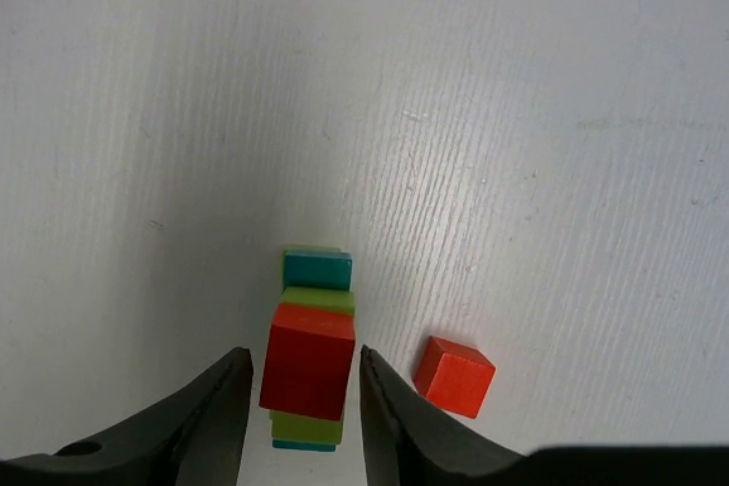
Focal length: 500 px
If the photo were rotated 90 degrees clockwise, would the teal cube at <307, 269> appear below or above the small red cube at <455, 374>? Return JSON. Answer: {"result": "above"}
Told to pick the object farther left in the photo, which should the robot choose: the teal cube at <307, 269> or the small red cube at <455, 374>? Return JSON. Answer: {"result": "the teal cube"}
